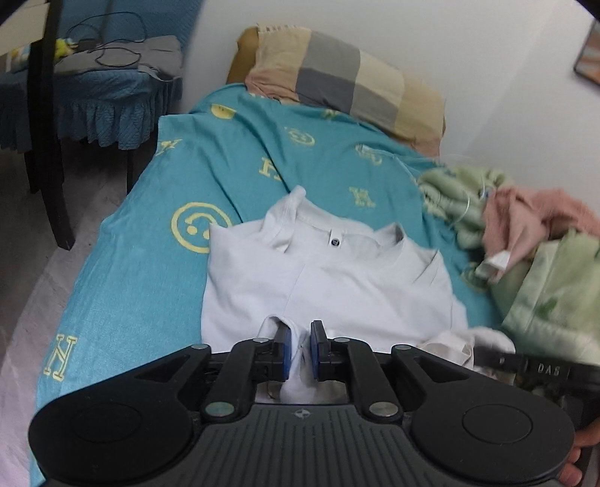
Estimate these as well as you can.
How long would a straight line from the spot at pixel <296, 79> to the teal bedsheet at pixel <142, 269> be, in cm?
67 cm
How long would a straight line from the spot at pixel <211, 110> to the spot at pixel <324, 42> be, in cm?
48 cm
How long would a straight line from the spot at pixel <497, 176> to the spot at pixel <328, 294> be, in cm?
74 cm
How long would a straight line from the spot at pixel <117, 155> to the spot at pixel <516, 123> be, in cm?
170 cm
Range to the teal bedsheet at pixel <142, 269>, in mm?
241 mm
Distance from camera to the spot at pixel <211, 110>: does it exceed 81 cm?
No
